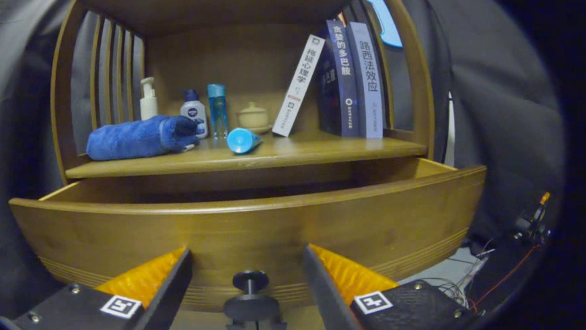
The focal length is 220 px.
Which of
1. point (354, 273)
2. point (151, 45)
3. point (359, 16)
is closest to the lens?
point (354, 273)

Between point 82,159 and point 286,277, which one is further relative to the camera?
point 82,159

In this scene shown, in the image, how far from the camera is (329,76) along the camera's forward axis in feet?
1.374

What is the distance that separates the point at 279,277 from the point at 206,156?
190 millimetres

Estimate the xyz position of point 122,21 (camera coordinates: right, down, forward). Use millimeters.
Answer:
(-368, -402, 284)

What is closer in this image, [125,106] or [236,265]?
[236,265]

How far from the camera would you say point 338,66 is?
0.368 m

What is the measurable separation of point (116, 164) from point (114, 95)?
0.754 feet

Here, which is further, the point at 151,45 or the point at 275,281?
the point at 151,45

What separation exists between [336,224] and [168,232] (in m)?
0.115

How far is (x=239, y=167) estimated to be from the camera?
24.0 cm

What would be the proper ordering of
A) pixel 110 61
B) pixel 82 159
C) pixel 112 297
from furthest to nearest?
1. pixel 110 61
2. pixel 82 159
3. pixel 112 297

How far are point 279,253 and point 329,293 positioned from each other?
0.059 meters

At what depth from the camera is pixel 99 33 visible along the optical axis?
21.8cm

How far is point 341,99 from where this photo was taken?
0.384m

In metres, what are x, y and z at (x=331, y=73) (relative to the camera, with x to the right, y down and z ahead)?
(0.085, -0.207, 0.405)

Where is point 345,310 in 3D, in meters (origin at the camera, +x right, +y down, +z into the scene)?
(0.026, 0.068, 0.071)

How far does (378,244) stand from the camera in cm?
16.1

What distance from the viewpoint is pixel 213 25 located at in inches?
18.44

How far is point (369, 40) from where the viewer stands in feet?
1.075

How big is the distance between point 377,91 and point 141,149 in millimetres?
398

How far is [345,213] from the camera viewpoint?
0.483 ft

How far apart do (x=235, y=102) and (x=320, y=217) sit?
0.495 m
